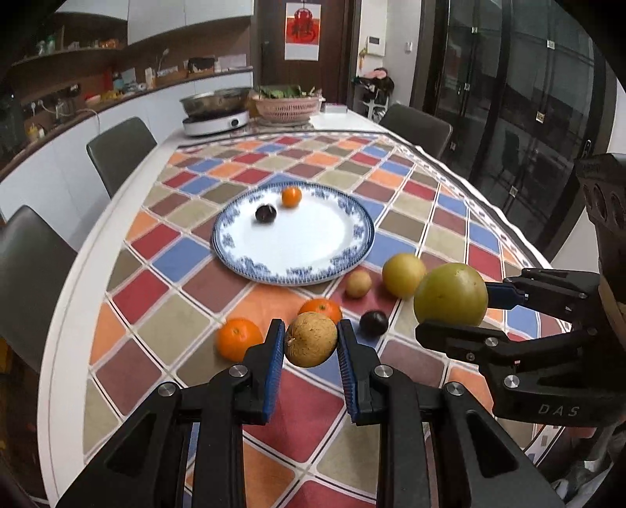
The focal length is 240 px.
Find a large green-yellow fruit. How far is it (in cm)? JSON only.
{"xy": [450, 295], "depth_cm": 11.7}
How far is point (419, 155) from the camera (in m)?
0.605
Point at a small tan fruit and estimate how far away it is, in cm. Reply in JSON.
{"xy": [312, 334], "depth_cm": 10.5}
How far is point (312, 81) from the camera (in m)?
1.857
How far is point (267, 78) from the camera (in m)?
1.735
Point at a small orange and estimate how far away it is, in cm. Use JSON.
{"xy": [240, 334], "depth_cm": 18.5}
